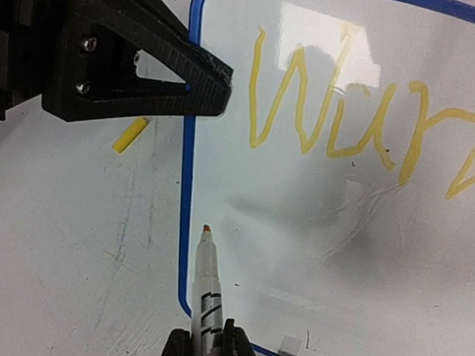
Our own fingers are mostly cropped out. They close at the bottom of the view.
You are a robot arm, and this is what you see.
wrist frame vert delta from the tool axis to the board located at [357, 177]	Up by 29 millimeters
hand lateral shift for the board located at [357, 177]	Right by 58 millimeters
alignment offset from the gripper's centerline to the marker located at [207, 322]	Left by 2 millimeters, up by 8 millimeters
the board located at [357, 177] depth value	126 millimeters
